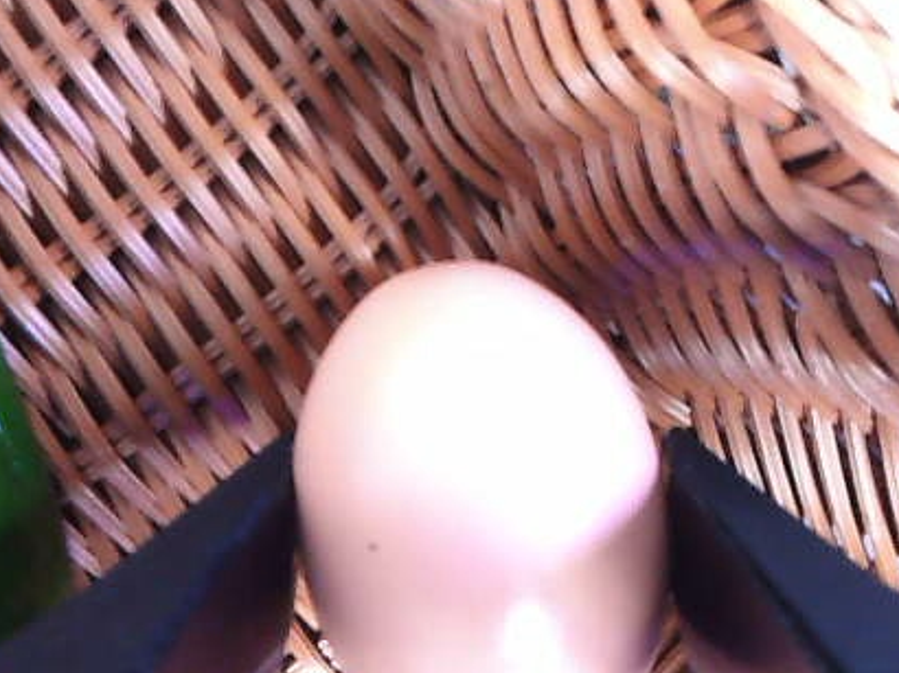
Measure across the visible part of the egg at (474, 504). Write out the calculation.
Actual size ≈ 3.8 cm
Edges: (299, 504), (661, 504)
Apparent size = 661 - 299 = 362 px
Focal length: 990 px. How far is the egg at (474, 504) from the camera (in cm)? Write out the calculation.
Distance = focal length * actual size / apparent size = 990 * 3.8 / 362 = 10.4 cm
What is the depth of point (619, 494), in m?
0.10
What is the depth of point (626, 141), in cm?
11.9
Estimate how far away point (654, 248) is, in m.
0.12
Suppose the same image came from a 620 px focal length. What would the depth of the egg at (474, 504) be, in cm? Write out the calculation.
Distance = focal length * actual size / apparent size = 620 * 3.8 / 362 = 6.5 cm
